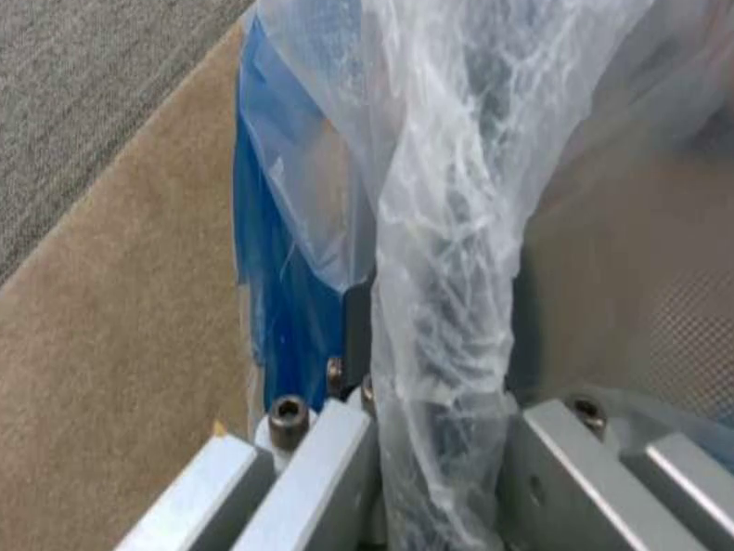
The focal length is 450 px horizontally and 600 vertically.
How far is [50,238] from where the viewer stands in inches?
16.21

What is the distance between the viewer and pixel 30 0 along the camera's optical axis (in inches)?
20.17

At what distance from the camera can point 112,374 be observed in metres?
0.38

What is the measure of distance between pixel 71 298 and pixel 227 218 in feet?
0.48

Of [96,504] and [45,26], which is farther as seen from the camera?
[45,26]

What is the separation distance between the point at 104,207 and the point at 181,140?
0.09 metres

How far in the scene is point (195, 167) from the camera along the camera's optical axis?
451 millimetres

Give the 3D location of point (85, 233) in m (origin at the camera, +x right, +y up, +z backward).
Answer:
(-0.265, 0.029, -0.416)

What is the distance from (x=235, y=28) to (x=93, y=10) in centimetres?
16.8

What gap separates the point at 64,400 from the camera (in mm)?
365

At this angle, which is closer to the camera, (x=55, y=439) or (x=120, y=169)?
(x=55, y=439)

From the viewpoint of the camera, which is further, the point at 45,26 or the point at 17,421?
the point at 45,26

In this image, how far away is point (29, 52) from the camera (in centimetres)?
48.6

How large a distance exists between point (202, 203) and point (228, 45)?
0.16 meters

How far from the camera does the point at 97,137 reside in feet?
1.50

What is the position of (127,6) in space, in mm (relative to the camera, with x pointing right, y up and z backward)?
(-282, 237, -521)

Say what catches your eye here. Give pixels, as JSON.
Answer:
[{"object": "blue wall", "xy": [288, 295]}]

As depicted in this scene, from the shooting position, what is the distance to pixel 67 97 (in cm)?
47.1
